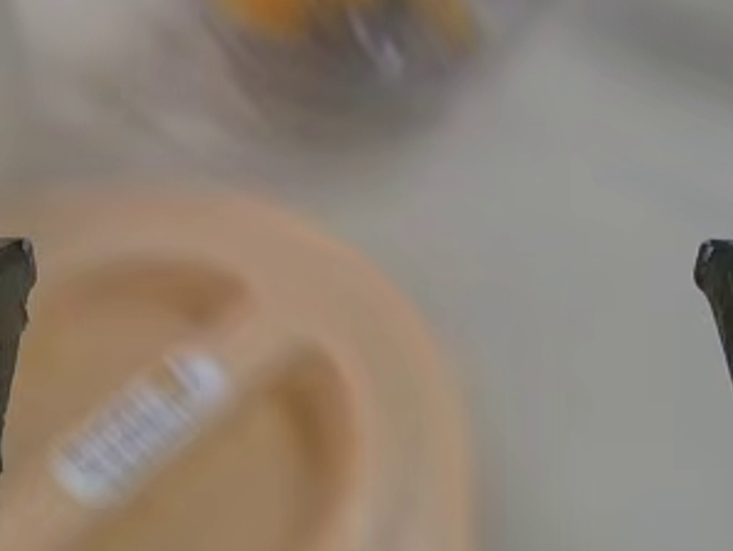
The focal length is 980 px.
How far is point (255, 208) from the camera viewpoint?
223 millimetres

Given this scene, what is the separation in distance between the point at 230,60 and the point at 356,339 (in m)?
0.111

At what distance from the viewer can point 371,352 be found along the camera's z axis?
0.205 meters

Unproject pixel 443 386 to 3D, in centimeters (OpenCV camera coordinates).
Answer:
(1.5, 2.2, 20.5)

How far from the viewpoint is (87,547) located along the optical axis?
0.173m

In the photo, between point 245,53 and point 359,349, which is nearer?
point 359,349

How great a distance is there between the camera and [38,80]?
26.9 centimetres

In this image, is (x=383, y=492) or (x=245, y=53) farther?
(x=245, y=53)

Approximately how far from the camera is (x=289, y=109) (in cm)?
27.2

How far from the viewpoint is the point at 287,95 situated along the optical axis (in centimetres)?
26.8

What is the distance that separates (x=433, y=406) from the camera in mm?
202

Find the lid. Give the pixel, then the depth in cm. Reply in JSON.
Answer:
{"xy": [206, 490], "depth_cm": 18.6}

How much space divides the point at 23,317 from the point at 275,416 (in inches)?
4.10

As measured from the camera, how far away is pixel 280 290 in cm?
20.9

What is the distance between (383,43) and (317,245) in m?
0.065

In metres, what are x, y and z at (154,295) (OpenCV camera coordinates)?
(-0.045, 0.004, 0.207)
